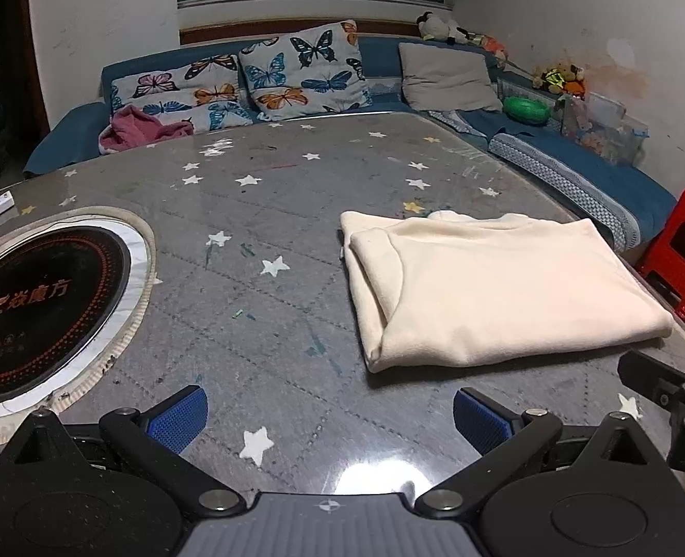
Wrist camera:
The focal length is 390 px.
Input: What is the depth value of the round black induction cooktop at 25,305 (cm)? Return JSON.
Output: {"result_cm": 26.2}
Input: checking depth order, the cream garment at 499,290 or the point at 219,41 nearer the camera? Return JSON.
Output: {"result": "cream garment at 499,290"}
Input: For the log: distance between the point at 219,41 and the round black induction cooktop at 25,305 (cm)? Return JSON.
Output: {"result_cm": 199.7}
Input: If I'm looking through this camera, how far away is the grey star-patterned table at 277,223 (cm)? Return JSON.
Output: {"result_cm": 35.4}
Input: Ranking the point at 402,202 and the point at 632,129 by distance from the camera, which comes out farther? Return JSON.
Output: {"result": "point at 632,129"}
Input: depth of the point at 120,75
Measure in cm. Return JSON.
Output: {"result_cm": 140.6}
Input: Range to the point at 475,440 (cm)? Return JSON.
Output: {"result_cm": 11.4}
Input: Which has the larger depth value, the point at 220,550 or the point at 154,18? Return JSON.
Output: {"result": "point at 154,18"}
